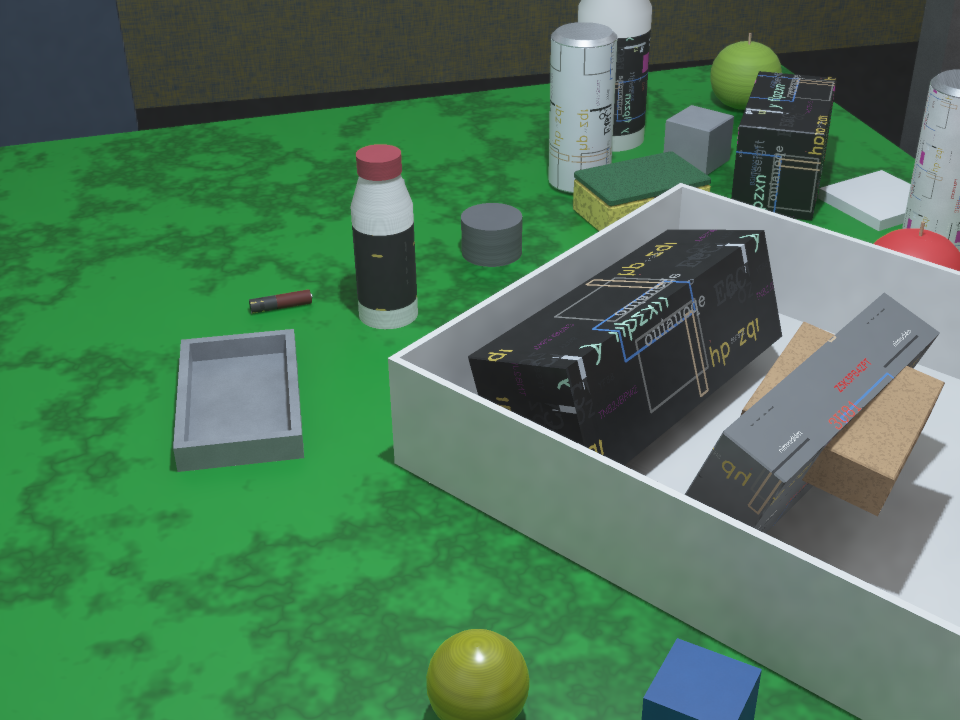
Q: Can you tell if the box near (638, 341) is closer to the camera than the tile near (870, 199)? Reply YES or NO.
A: YES
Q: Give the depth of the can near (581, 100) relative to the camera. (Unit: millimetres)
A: 996 millimeters
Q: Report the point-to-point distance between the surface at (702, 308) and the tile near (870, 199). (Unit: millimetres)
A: 345 millimeters
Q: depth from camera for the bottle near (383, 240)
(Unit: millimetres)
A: 831 millimeters
